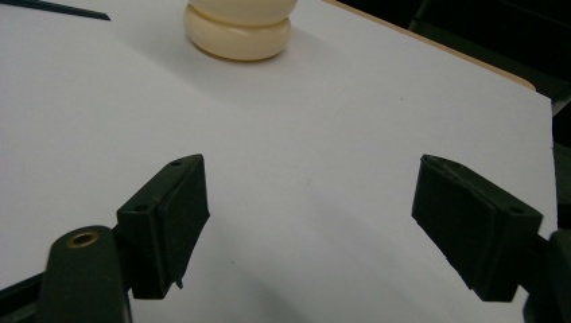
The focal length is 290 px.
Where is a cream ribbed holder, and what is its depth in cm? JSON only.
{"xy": [239, 28], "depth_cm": 24.7}
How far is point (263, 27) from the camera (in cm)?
25.2
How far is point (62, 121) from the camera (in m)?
0.186
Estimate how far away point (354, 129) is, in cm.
23.1
